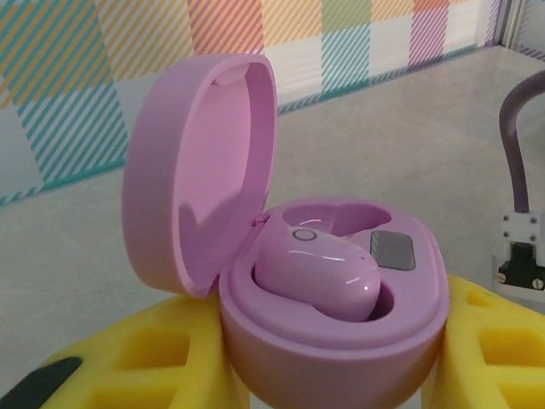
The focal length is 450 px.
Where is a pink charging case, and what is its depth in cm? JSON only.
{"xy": [202, 143], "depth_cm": 8.8}
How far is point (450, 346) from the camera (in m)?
0.063
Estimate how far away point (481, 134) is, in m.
0.542
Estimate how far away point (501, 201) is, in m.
0.434
